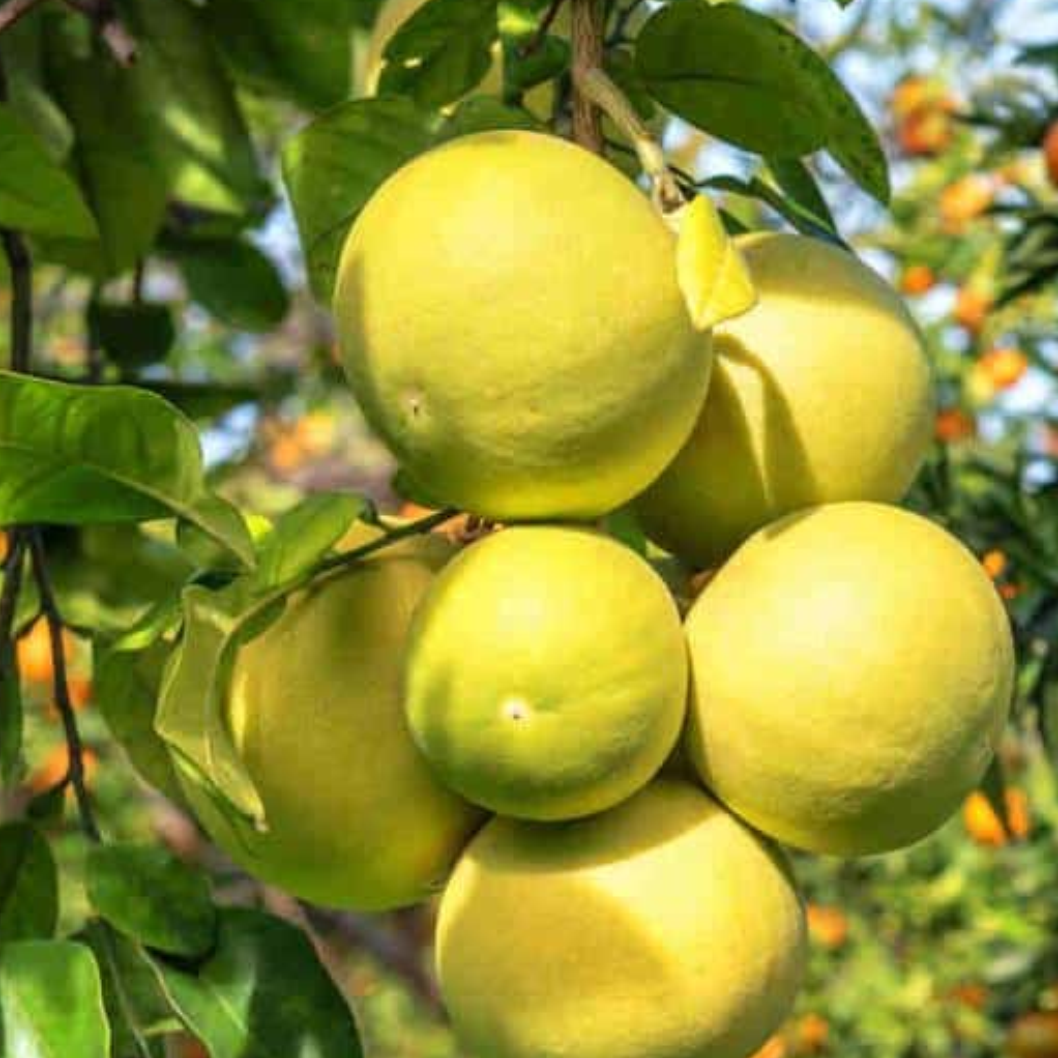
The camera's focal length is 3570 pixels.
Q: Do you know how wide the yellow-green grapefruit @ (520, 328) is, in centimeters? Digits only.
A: 11.9
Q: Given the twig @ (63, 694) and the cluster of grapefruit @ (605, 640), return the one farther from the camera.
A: twig
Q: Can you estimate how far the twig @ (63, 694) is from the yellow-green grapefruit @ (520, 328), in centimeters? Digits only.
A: 34.7
